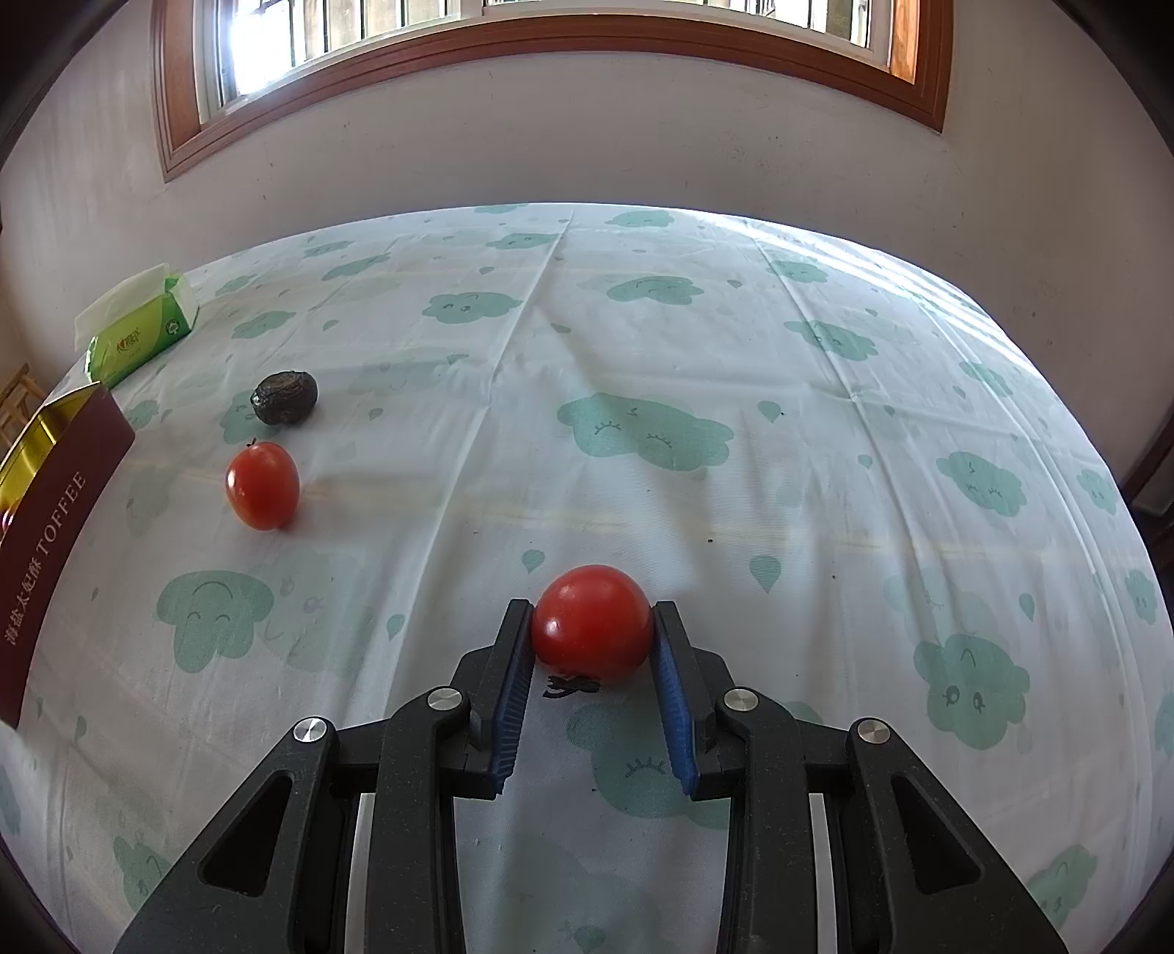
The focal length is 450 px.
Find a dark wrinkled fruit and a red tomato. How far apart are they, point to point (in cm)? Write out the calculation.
Dark wrinkled fruit: pixel (287, 395), depth: about 17.7 cm
Red tomato: pixel (593, 617), depth: about 10.2 cm
Offset across the image: about 16.3 cm
Depth offset = 17.7 - 10.2 = 7.5 cm
Straight-line distance = sqrt(offset across the image^2 + depth offset^2) = sqrt(16.3^2 + 7.5^2) = 17.9 cm
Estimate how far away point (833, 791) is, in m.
0.060
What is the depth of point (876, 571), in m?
0.139
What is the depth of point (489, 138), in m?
0.530
